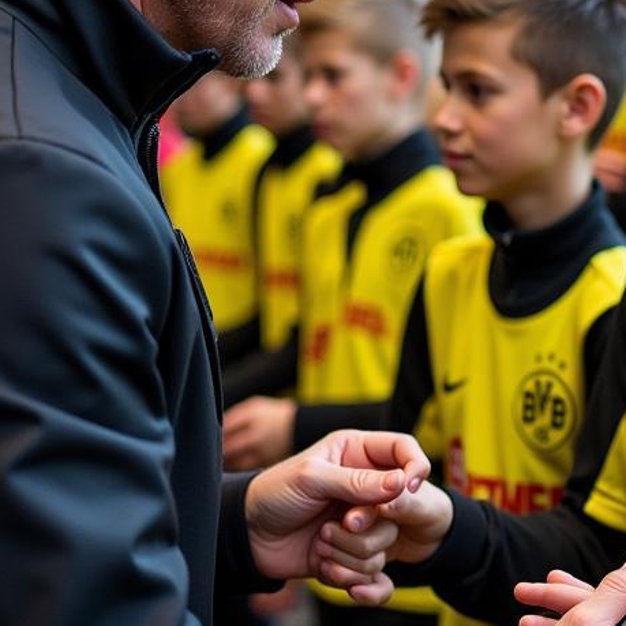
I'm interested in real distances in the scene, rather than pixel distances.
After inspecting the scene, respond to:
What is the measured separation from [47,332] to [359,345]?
102 inches

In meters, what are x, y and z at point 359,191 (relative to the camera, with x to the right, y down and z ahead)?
(0.11, -0.30, 4.25)

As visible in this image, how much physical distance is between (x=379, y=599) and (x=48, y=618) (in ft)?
2.71

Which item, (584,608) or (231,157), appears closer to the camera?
(584,608)

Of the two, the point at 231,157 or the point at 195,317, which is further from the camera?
the point at 231,157

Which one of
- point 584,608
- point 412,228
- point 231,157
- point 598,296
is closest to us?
point 584,608

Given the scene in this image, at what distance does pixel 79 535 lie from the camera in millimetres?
1284

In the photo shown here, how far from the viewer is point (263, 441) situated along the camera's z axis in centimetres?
303

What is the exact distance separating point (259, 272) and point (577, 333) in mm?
2763

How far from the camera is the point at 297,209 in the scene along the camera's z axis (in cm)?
498

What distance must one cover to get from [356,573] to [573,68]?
1121mm

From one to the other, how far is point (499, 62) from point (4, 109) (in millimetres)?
1611

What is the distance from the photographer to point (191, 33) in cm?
168

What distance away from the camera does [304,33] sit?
4.32m

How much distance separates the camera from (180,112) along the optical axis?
5831 millimetres

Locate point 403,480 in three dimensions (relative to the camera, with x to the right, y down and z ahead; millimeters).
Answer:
(103, 191, 1966)

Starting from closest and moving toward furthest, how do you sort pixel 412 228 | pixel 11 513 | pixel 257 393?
1. pixel 11 513
2. pixel 412 228
3. pixel 257 393

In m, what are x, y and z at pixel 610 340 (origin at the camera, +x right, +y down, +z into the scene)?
(0.38, 0.03, 2.16)

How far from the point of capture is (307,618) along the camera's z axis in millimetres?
6037

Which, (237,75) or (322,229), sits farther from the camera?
(322,229)

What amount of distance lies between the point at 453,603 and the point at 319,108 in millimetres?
2090

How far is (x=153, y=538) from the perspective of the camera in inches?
53.0

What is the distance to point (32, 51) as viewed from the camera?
144 cm
